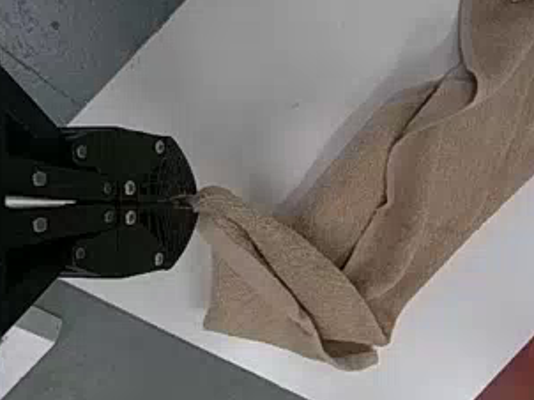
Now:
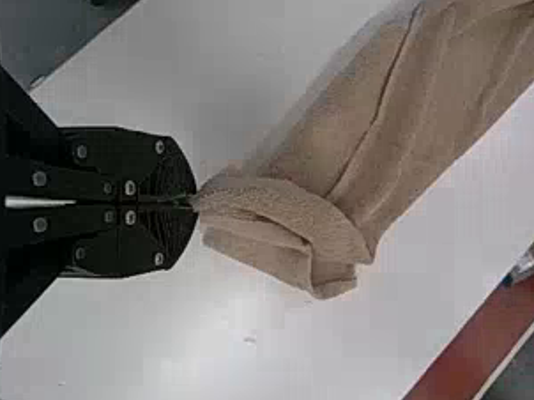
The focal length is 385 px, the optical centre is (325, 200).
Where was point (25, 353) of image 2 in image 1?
[170, 278]
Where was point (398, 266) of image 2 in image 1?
[518, 214]
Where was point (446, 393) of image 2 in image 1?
[526, 371]
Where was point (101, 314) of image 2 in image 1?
hidden
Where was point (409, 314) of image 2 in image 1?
[524, 268]
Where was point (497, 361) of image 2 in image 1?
out of view
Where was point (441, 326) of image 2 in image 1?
out of view
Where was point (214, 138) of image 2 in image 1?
[344, 63]
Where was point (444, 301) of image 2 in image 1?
out of view
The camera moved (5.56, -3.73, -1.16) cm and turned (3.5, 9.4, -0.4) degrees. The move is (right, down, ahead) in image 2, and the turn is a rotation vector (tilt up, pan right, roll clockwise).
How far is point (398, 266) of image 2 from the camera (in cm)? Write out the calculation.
Match in image 1: (518, 214)
Lens distortion: small
Corrected for the turn = (518, 214) rotated by (-3.5, -9.4, 0.4) degrees = (445, 237)
Parallax in x = 445 - 398 = 47 px
Pixels from centre = 445 - 325 = 120 px
Depth = (focal length * move right - pixels from centre * move ahead) / parallax = (385 * 5.56 - 120 * (-1.16)) / 47 = (2140.6 - (-139.2)) / 47 = 2279.8 / 47 = 48.5 cm
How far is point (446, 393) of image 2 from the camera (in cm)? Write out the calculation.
Match in image 1: (526, 371)
Lens distortion: small
Corrected for the turn = (526, 371) rotated by (-3.5, -9.4, 0.4) degrees = (455, 388)
Parallax in x = 455 - 446 = 9 px, too small to triangulate
Depth by eye ~ 245.3 cm
